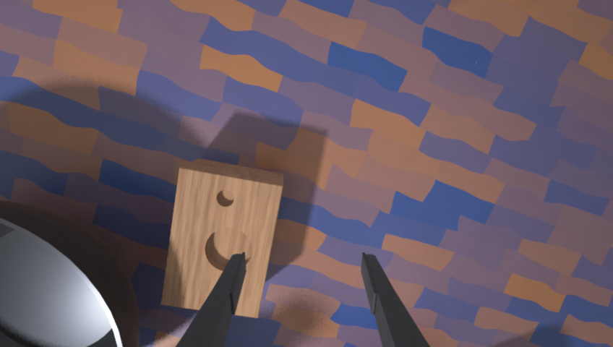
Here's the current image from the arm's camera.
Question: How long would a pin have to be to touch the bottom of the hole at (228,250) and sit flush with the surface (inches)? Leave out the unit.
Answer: 0.3

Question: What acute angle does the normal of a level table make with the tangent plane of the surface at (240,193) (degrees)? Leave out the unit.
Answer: 90

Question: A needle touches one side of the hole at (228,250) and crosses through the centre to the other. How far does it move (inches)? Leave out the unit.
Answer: 1.2

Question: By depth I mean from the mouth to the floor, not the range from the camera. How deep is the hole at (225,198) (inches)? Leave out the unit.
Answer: 0.2

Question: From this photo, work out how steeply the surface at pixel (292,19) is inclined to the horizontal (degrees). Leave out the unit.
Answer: 0

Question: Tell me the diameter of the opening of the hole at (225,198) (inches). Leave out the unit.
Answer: 0.5

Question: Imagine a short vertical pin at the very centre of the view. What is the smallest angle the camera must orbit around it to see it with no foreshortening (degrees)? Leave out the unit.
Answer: 79

